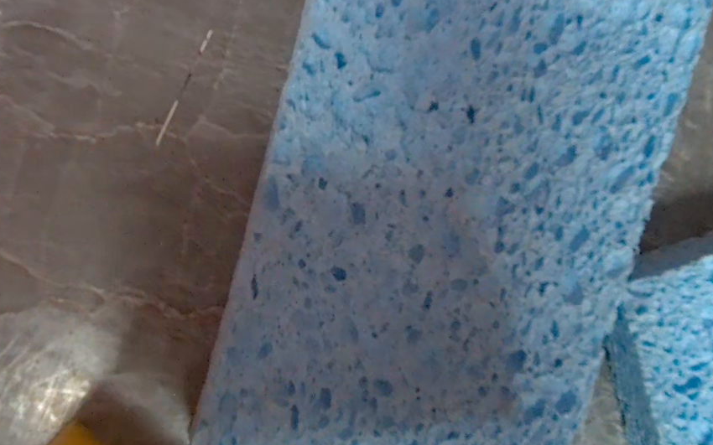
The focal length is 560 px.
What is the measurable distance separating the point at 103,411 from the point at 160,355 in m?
0.017

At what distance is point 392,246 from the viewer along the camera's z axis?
0.115 metres

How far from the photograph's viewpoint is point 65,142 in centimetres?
11.3

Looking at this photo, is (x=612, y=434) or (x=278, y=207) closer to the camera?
(x=278, y=207)

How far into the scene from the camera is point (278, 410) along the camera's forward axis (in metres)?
0.114

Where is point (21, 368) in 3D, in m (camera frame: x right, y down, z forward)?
(-0.073, 0.030, 0.117)

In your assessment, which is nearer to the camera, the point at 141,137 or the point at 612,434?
the point at 141,137

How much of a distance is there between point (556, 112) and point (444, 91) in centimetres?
2.3

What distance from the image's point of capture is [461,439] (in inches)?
4.77

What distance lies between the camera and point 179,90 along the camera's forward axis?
0.116 m

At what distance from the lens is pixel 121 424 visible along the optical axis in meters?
0.122

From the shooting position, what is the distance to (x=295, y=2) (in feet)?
0.388

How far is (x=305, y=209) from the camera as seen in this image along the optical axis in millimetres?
110

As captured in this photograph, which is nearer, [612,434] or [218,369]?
[218,369]

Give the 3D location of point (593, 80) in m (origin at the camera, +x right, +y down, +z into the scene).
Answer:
(0.046, -0.026, 0.116)

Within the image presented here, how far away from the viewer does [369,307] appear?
0.379 feet

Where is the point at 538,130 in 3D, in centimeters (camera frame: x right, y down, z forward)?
(3.5, -1.7, 11.6)

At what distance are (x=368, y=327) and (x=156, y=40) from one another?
0.071 meters

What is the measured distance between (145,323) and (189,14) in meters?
0.063

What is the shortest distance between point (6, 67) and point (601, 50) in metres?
0.120

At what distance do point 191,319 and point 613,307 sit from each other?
8.8cm
